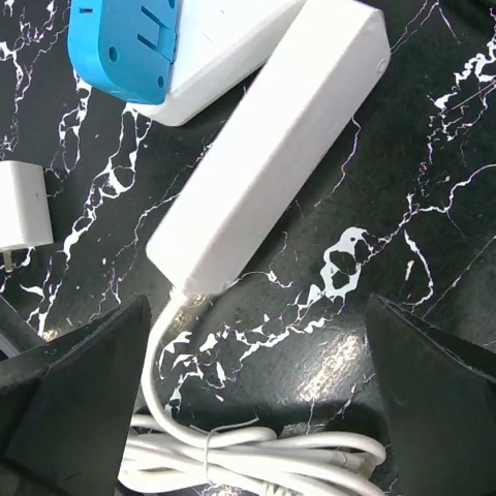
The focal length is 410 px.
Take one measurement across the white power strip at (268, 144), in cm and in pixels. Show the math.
True span ≈ 5.2 cm
Endpoints: (229, 118), (310, 172)
Span in pixels = √((310 - 229)² + (172 - 118)²) = 97 px
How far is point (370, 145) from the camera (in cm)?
22.3
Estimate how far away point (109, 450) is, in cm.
10.7
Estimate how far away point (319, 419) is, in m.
0.240
